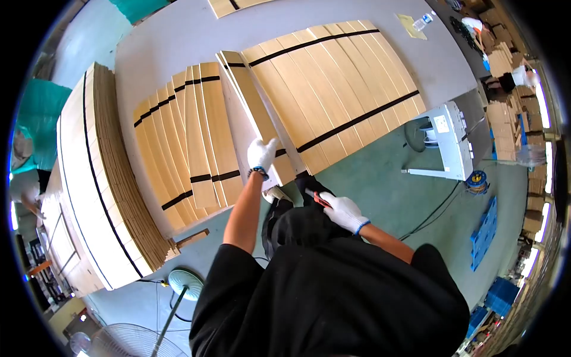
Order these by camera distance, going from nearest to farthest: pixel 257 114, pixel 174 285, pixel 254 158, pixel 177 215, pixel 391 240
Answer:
pixel 391 240
pixel 254 158
pixel 177 215
pixel 257 114
pixel 174 285

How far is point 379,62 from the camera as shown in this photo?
607mm

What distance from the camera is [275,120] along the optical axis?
60.1 cm

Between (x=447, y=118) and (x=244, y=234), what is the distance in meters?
1.298

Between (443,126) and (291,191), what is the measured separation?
1248 millimetres

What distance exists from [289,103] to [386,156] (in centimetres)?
124.5

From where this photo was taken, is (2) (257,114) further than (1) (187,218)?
Yes

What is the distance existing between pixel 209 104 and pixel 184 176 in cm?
26.2

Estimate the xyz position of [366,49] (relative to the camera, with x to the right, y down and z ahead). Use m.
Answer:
(0.344, -0.589, 0.596)

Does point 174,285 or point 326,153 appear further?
point 174,285

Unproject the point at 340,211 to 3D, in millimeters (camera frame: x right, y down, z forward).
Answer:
(141, 81, 483)

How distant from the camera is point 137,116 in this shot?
517 millimetres

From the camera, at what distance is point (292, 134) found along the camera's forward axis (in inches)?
23.62

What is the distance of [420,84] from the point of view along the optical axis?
2.231 feet

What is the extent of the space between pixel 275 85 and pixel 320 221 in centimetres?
47.3

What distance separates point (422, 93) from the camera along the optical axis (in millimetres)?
692

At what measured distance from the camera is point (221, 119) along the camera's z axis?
559mm

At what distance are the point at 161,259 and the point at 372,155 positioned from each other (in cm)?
160.7

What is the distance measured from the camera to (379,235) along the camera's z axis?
0.402 metres

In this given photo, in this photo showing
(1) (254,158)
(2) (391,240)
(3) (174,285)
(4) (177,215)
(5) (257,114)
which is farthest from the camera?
(3) (174,285)

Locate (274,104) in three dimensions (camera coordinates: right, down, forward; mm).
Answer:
(-50, -266, 582)

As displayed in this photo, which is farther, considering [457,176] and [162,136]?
[457,176]

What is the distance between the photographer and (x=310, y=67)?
57.8 cm
